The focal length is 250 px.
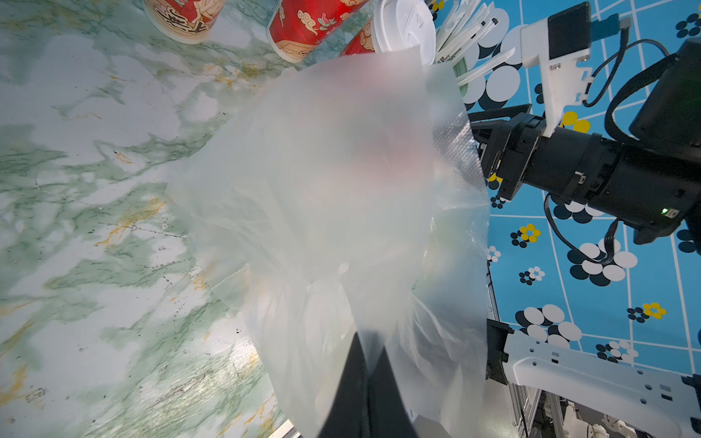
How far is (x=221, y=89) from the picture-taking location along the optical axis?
0.291 metres

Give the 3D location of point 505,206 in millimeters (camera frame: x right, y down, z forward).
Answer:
(396, 1, 677)

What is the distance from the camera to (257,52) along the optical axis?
32.7 cm

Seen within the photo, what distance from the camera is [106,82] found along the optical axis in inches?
8.86

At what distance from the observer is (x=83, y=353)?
0.201m

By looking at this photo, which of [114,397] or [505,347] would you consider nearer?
[114,397]

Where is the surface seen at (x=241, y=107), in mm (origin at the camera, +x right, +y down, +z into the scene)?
(-150, -115, 305)

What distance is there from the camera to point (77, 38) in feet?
0.706

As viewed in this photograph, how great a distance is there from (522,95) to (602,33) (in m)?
0.472

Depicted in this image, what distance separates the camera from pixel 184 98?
0.870ft

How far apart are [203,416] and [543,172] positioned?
1.322ft

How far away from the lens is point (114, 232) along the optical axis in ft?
0.719

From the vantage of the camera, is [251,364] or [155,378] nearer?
[155,378]

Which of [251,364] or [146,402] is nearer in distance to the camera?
[146,402]

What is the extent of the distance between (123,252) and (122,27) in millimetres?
202

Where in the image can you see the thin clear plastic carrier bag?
[333, 181]

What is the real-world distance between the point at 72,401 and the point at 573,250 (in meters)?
0.843

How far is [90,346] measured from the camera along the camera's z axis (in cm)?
20.4
